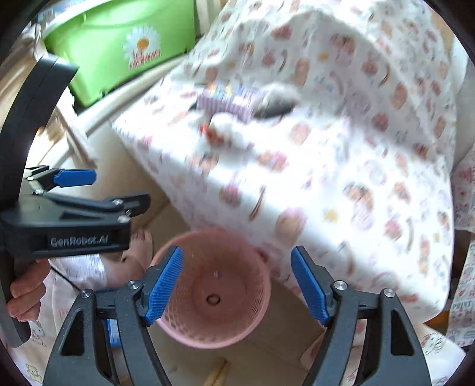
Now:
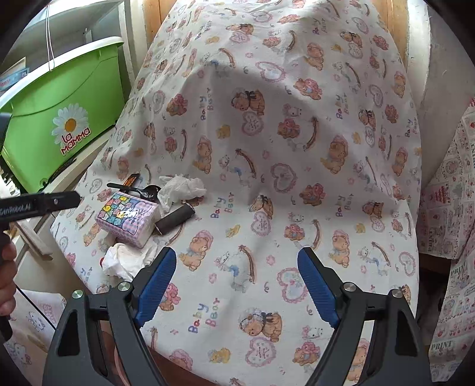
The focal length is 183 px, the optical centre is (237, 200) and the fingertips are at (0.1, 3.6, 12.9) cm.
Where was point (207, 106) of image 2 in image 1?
[311, 37]
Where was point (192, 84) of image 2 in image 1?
[298, 20]
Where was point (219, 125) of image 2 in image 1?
[319, 52]
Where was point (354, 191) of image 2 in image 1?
[409, 129]
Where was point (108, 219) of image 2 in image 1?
[215, 96]
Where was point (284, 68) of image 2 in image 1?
[367, 29]
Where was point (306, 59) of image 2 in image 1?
[381, 28]
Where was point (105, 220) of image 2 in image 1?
[210, 97]
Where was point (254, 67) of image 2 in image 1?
[348, 22]
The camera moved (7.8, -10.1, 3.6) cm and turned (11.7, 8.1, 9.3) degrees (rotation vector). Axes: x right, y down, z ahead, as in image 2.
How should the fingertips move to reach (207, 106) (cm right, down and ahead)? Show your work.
In image 1: (311, 37)
Lens distortion: too large to triangulate
Depth by eye ~ 19.1 cm
Right of the camera ~ -3.4 cm
Down from the camera ~ -10.9 cm
Offset = (right, down, depth) - fingertips = (-3.4, -10.9, 19.1) - (0.1, 3.6, 12.9) = (-3.5, -14.5, 6.2) cm
Between the fingers? no
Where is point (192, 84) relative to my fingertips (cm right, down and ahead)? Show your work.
In image 1: (298, 20)
Lens distortion: too large to triangulate
Depth by eye ~ 18.6 cm
Right of the camera ~ -5.4 cm
Down from the camera ~ -14.1 cm
Offset = (right, down, depth) - fingertips = (-5.4, -14.1, 18.6) - (0.1, 3.6, 12.9) = (-5.5, -17.7, 5.7) cm
Between the fingers? no
